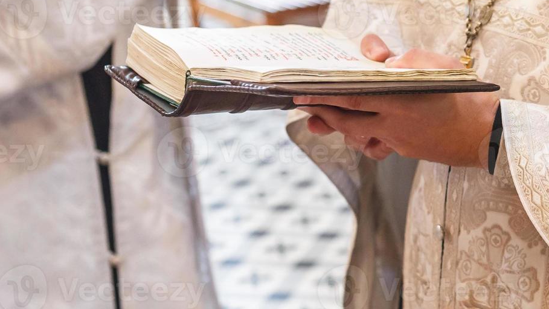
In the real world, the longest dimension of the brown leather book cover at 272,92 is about 302 millimeters.
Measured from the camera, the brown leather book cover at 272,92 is 986 millimeters away.
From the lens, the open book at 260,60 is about 1059 millimeters away.
